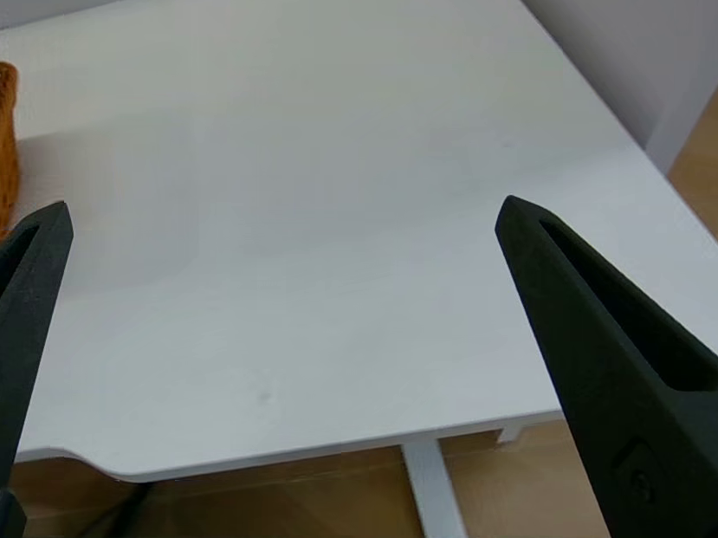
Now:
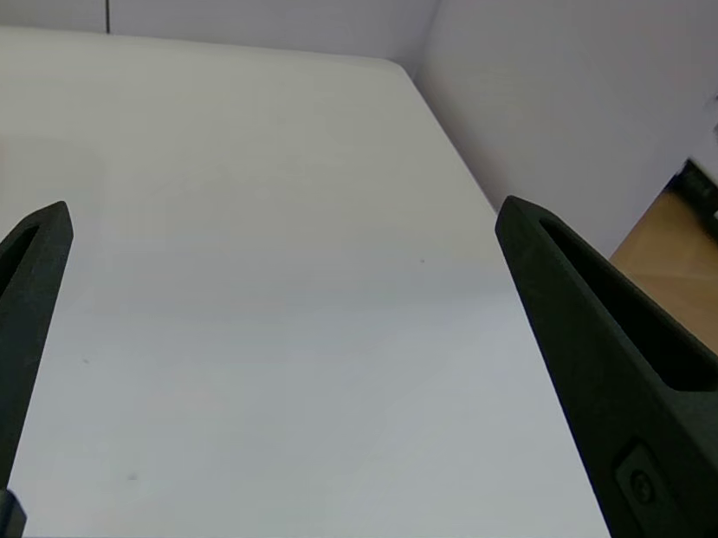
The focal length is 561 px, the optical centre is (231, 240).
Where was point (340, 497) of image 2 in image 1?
[443, 387]
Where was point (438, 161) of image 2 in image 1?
[510, 33]
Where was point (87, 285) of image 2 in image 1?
[195, 247]
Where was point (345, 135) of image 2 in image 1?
[406, 33]
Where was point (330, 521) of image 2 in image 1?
[436, 409]
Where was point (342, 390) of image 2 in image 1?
[434, 294]
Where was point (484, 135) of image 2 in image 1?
out of view
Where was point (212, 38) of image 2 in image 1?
out of view
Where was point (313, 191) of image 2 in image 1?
[382, 103]
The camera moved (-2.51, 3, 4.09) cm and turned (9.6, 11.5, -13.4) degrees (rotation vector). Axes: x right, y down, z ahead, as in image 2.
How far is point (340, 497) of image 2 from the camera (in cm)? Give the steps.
Same point in image 1: (443, 387)
Lens distortion: small
With the camera's turn undone = (443, 387) rotated by (-9.6, -11.5, 13.4) degrees = (281, 517)
Disparity in x = 281 − 340 = -59 px
Pixels from centre = 281 − 231 = 50 px
Depth = (focal length × move right − pixels from centre × move ahead) ÷ disparity = (561 × (-2.51) − 50 × 4.09) ÷ (-59) = (-1408.11 − 204.5) ÷ (-59) = -1612.61 ÷ (-59) = 27.3 cm
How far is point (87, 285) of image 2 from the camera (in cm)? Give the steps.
Same point in image 1: (195, 247)
Lens distortion: small
With the camera's turn undone = (195, 247) rotated by (-9.6, -11.5, 13.4) degrees = (66, 321)
Disparity in y = 321 − 285 = 36 px
Pixels from centre = 321 − 240 = 81 px
Depth = (focal length × move down − pixels from centre × move ahead) ÷ disparity = (561 × 3 − 81 × 4.09) ÷ 36 = (1683 − 331.29) ÷ 36 = 1351.71 ÷ 36 = 37.5 cm
